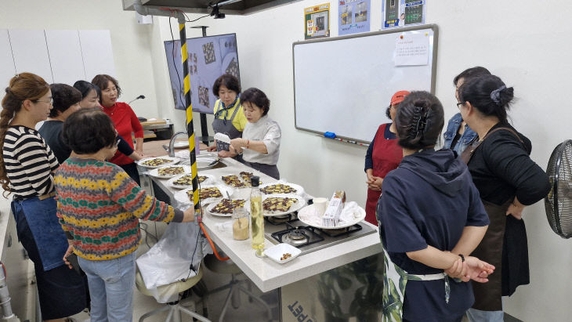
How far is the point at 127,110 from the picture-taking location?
307 cm

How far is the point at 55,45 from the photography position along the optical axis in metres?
4.81

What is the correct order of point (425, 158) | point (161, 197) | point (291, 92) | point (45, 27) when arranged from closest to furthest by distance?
1. point (425, 158)
2. point (161, 197)
3. point (291, 92)
4. point (45, 27)

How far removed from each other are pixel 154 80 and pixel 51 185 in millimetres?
4630

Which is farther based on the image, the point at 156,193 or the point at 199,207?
the point at 156,193

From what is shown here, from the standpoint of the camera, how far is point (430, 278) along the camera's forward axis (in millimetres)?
1214

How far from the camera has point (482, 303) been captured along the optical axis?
1.46 m

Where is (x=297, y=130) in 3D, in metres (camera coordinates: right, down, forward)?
(0.12, -0.31, 3.65)

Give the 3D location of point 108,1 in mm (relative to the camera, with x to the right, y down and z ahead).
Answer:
(-2684, -2417, 5445)

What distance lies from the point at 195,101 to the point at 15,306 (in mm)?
3292

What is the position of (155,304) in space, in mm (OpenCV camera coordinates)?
(-913, 1003, 2520)

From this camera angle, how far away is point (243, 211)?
60.5 inches

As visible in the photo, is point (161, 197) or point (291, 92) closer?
point (161, 197)

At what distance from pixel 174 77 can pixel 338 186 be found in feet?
10.7

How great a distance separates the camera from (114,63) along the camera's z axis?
5.70 metres

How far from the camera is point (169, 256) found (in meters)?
1.91

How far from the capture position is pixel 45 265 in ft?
6.19

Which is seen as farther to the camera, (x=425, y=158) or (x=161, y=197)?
(x=161, y=197)

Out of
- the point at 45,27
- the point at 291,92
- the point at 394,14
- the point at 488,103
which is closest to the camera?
the point at 488,103

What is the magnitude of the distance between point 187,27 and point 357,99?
336 cm

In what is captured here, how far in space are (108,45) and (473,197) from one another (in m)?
5.34

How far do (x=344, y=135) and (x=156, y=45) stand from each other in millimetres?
4026

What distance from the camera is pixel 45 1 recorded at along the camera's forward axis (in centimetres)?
507
